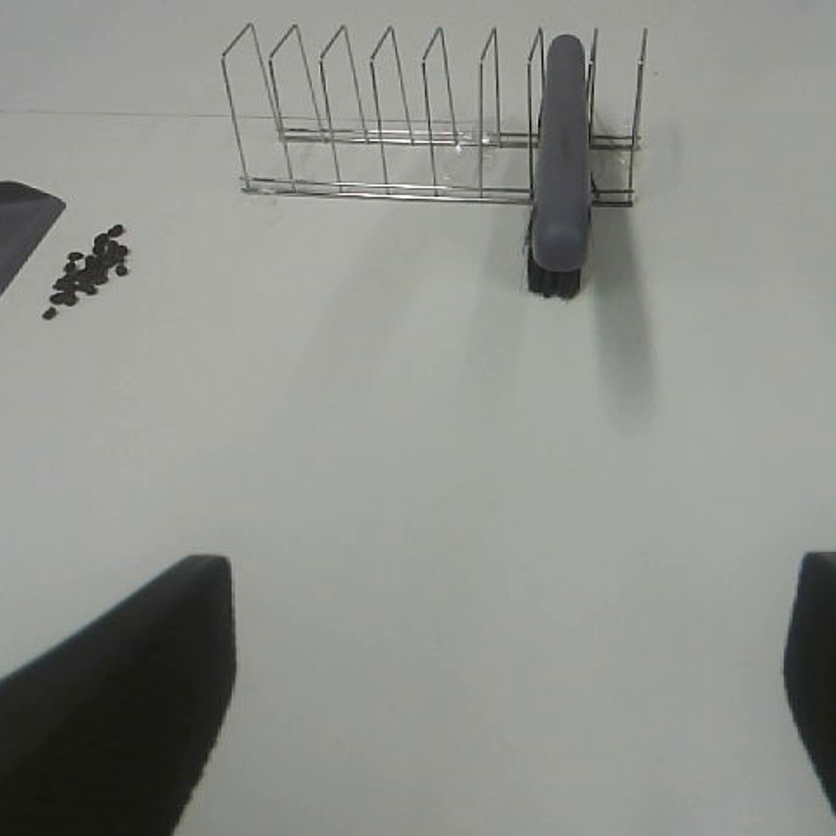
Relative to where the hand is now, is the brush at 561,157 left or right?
right

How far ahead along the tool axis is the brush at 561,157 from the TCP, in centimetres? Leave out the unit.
41.5

